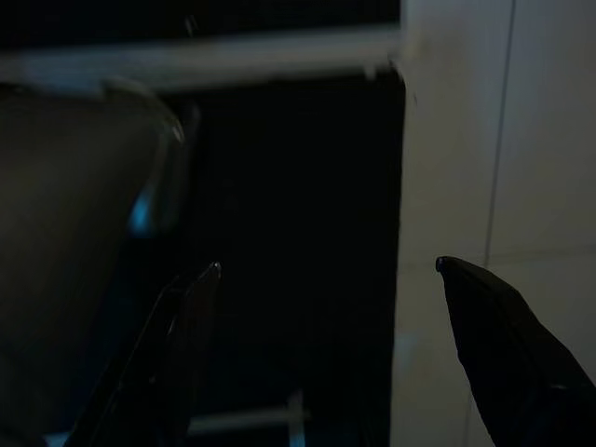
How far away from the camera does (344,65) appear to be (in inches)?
22.50

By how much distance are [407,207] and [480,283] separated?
1.852 feet

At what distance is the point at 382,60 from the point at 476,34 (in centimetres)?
15.6

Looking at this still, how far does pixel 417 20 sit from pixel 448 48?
0.214 feet

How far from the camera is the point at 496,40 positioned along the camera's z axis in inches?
23.29

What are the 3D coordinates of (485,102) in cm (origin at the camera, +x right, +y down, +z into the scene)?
(30.5, -18.7, 61.1)

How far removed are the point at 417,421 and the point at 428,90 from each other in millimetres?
677

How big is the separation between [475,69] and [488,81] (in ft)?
0.098

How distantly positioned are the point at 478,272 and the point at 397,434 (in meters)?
0.862

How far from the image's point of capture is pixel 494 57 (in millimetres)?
596

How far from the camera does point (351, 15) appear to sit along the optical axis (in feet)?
1.823

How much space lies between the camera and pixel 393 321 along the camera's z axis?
0.703 m

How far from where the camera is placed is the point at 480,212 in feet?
2.149

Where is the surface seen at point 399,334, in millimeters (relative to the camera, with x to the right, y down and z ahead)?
(194, 224, 720)

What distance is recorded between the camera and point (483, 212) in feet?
2.151

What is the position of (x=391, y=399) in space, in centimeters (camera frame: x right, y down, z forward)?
(19.5, 37.8, 78.2)

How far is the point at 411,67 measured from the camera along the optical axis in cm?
58.4

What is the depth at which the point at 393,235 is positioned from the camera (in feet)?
2.104
